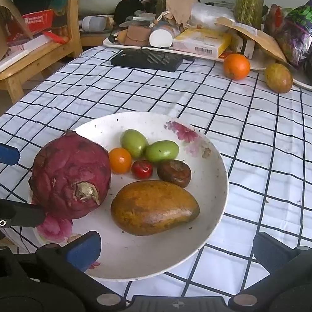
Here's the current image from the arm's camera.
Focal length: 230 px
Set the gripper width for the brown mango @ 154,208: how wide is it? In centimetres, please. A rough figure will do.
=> Around 5 centimetres
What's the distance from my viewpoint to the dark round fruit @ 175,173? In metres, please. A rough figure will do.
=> Around 0.23 metres
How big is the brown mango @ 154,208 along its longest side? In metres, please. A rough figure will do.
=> Around 0.07 metres
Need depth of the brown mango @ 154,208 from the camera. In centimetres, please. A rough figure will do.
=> Around 19 centimetres
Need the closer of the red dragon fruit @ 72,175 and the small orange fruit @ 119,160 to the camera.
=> The red dragon fruit
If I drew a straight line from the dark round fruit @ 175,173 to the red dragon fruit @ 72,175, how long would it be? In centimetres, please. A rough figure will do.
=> Around 10 centimetres
